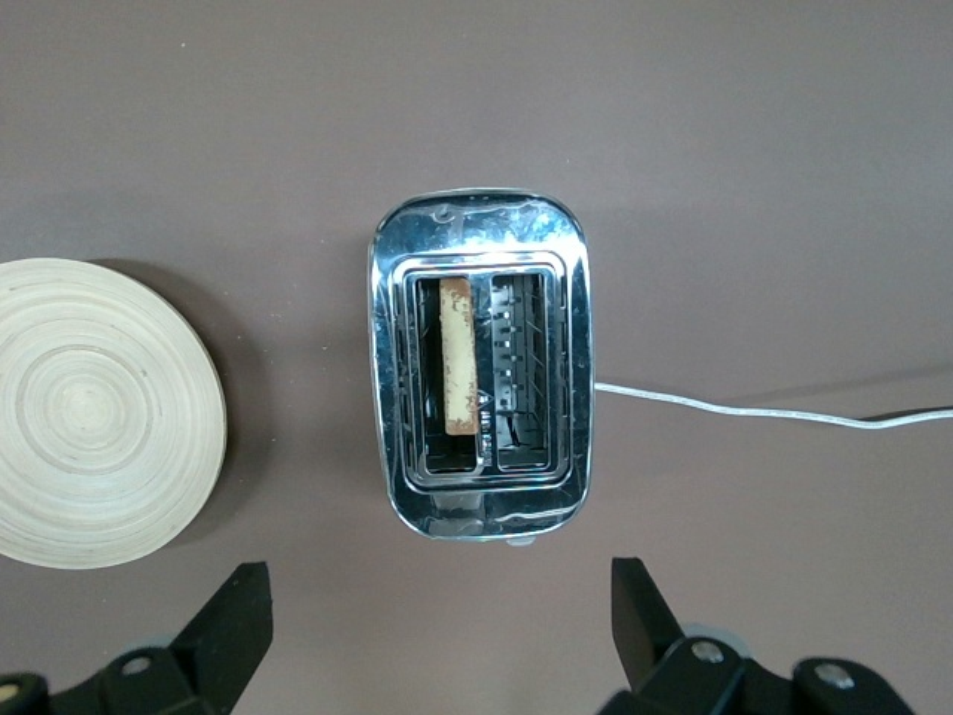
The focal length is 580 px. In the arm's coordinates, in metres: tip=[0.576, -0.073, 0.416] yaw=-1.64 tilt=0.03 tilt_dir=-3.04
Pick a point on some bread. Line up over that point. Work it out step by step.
Bread: at (459, 373)
Where the gripper would land: (459, 396)
Offset right in the image ≈ 0.000 m
Offset up in the image ≈ 0.016 m
Image right, in the arm's axes = (cos(yaw), sin(yaw)) = (cos(-1.64), sin(-1.64)) = (-0.069, -0.998)
Image up, in the arm's axes = (-sin(yaw), cos(yaw)) = (0.998, -0.069)
Move = offset right × image right + offset up × image up = 0.000 × (-0.069, -0.998) + 0.016 × (0.998, -0.069) = (0.016, -0.001) m
Target = tip + move = (0.576, -0.073) + (0.016, -0.001) = (0.592, -0.074) m
Distance to move = √(0.016² + (-0.001)²) = 0.016 m
Already lined up (within 0.02 m)? 0.016 < 0.02, so yes
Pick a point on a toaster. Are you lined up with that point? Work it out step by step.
Toaster: at (481, 297)
Where the gripper would land: (459, 396)
Offset right in the image ≈ 0.015 m
Offset up in the image ≈ 0.066 m
Image right, in the arm's axes = (cos(yaw), sin(yaw)) = (cos(-1.64), sin(-1.64)) = (-0.069, -0.998)
Image up, in the arm's axes = (-sin(yaw), cos(yaw)) = (0.998, -0.069)
Move = offset right × image right + offset up × image up = 0.015 × (-0.069, -0.998) + 0.066 × (0.998, -0.069) = (0.065, -0.020) m
Target = tip + move = (0.576, -0.073) + (0.065, -0.020) = (0.641, -0.093) m
Distance to move = √(0.065² + (-0.020)²) = 0.068 m
Lined up (within 0.02 m)? 0.068 ≥ 0.02, so no
